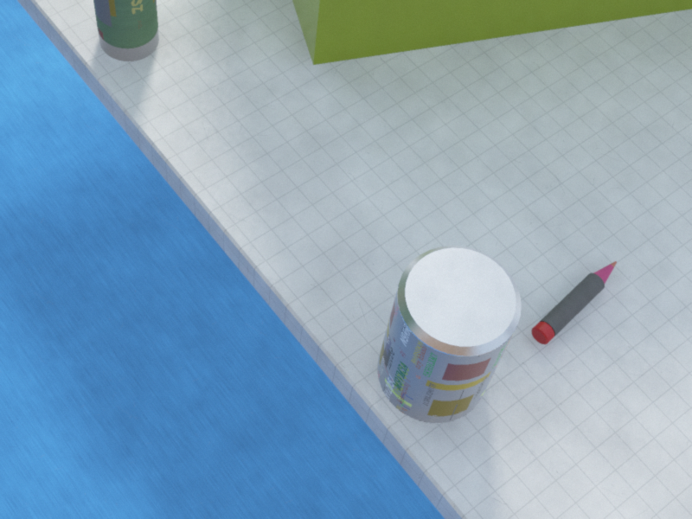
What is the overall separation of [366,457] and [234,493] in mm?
166

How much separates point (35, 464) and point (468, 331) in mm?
837

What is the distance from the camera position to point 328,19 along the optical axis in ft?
2.74

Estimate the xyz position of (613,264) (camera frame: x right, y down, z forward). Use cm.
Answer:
(19.1, 0.3, 79.7)

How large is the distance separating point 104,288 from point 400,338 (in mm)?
863

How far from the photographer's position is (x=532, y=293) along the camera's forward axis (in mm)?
788

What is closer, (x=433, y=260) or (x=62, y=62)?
(x=433, y=260)

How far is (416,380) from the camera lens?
2.237ft

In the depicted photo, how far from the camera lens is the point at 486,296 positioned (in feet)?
2.15

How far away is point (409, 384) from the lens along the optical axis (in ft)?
2.27

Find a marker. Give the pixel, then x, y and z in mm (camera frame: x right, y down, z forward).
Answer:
(571, 304), at (156, 31, 770)

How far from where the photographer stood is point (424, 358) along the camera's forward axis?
655 millimetres

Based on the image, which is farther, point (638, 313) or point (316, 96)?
point (316, 96)

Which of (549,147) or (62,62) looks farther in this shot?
(62,62)

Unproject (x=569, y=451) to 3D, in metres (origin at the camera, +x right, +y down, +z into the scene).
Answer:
(0.146, 0.126, 0.730)

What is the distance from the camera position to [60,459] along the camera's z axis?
1.33m

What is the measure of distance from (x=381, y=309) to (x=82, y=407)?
70.6cm

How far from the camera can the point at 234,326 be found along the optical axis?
1.44m
